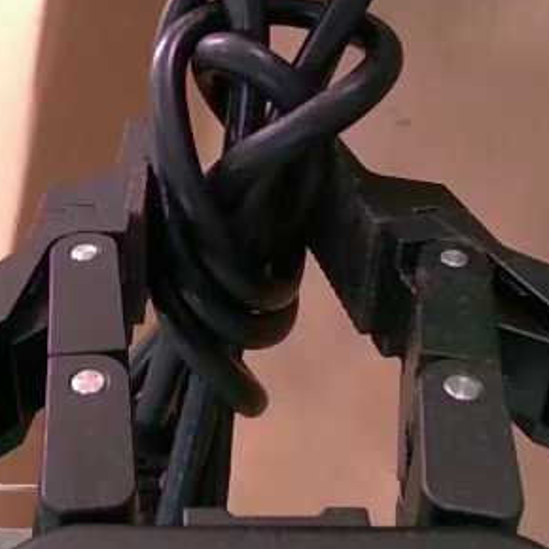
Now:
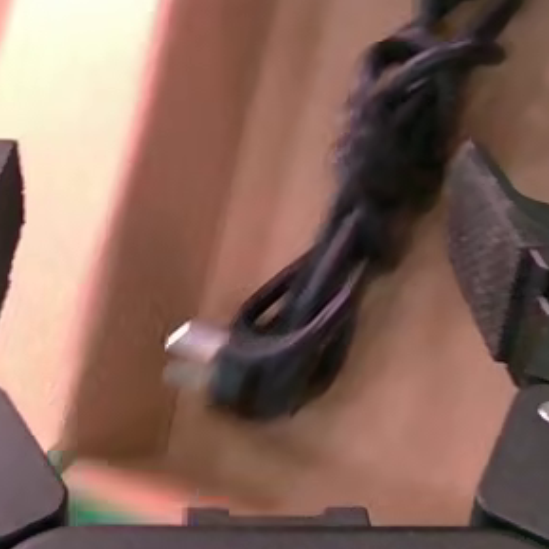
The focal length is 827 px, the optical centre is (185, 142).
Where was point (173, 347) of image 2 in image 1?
hidden
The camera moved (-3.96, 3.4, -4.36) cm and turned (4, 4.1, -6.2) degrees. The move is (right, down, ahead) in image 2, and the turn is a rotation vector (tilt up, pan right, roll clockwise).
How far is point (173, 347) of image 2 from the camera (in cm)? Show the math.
Same point in image 1: hidden, so can't triangulate
Depth by eye: about 32.2 cm
